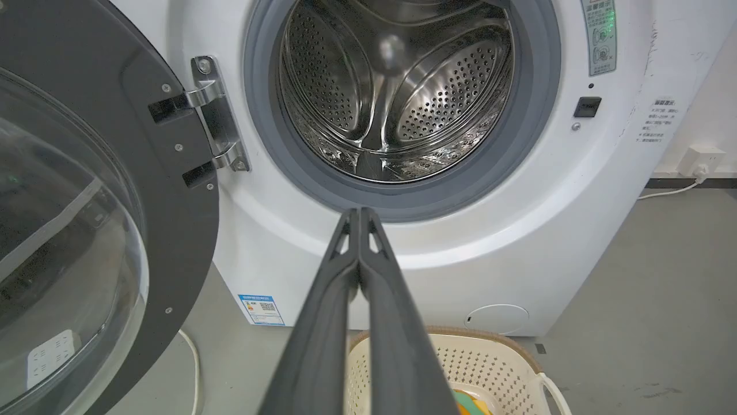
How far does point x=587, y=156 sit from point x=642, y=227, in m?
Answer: Roughly 0.730 m.
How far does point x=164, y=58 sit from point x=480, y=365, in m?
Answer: Roughly 0.612 m.
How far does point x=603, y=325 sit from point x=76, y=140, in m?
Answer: Roughly 0.893 m.
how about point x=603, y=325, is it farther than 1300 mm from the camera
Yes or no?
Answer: No
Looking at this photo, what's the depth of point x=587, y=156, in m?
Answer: 0.323 m from the camera.
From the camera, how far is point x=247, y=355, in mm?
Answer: Its depth is about 586 mm.
